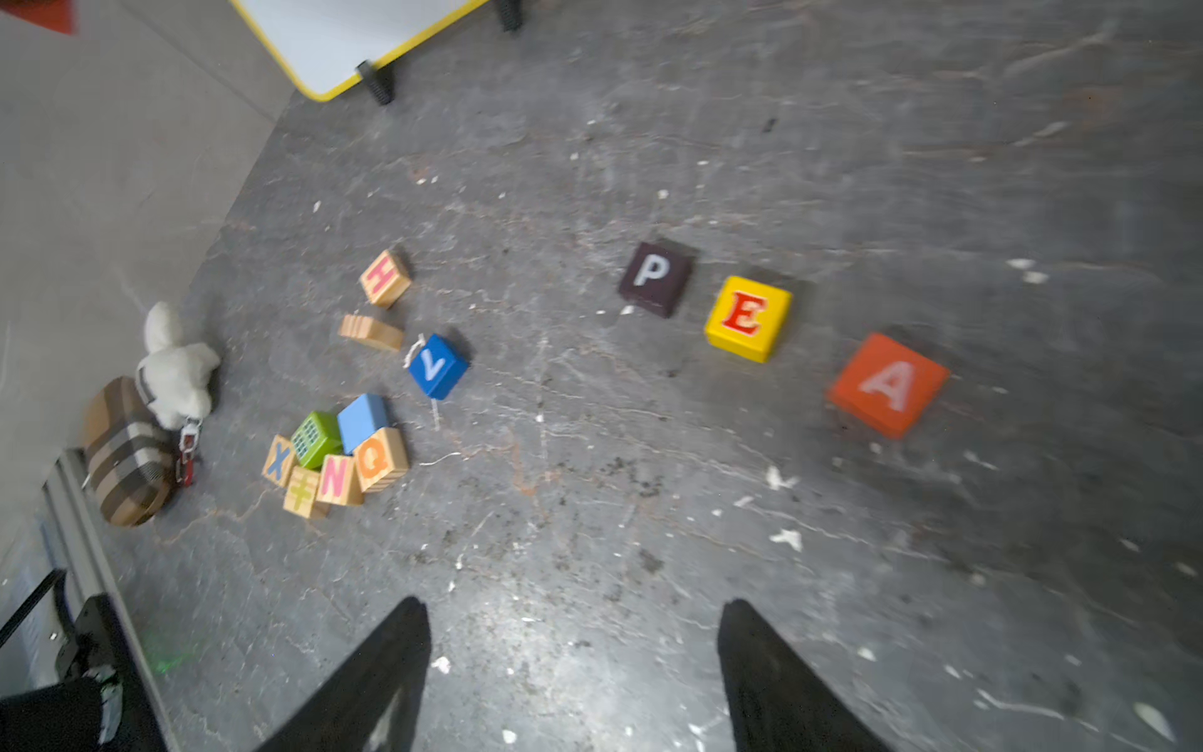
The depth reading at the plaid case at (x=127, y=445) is 15 in.
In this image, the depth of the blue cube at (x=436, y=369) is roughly 11 in.
